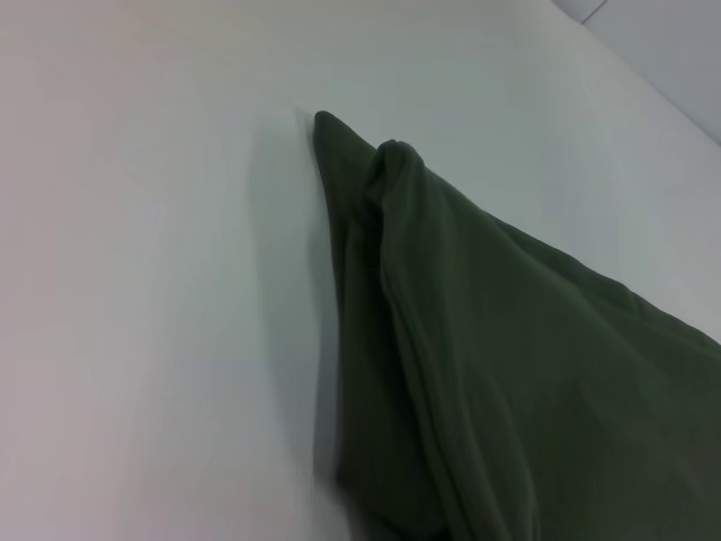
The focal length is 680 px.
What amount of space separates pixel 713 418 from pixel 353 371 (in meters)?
0.279

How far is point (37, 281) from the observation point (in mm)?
183

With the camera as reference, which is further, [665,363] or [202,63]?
[665,363]

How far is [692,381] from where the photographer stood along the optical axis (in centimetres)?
42.4

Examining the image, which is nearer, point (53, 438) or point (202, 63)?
point (53, 438)

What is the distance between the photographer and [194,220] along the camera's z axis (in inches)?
9.20

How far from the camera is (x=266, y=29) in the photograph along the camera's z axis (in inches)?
13.58

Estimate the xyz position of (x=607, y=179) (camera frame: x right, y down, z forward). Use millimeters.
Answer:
(210, -78, 571)

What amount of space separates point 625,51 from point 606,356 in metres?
0.694

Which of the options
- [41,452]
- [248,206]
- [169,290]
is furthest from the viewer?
[248,206]

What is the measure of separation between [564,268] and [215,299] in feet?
0.839

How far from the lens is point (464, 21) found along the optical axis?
57.1 centimetres

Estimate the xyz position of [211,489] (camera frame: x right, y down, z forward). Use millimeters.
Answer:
(-37, 56, 180)

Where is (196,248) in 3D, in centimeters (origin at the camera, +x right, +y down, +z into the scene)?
(-5.1, -0.8, 22.6)

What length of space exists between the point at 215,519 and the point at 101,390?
0.143 feet

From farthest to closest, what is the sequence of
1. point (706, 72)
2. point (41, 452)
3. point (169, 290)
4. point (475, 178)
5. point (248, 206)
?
1. point (706, 72)
2. point (475, 178)
3. point (248, 206)
4. point (169, 290)
5. point (41, 452)

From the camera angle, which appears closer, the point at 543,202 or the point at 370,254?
the point at 370,254

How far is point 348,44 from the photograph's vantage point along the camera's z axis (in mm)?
398

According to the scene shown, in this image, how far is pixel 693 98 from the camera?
99.0 centimetres

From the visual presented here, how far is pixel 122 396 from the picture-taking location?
7.05 inches

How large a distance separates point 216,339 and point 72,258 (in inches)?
1.85

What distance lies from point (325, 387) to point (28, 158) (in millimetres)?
114

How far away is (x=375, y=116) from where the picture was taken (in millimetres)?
366
